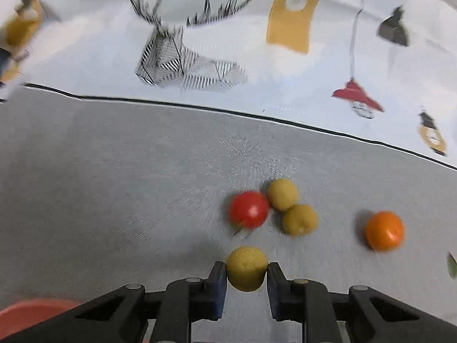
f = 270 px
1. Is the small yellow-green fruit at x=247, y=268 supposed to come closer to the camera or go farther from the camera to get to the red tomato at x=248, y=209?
farther
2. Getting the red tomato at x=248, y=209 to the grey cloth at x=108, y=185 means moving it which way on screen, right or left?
left
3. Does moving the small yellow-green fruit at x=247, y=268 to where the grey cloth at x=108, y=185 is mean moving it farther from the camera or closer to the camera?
farther
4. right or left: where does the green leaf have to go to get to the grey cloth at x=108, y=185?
left
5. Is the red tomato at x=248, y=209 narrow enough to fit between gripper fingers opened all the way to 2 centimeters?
nope
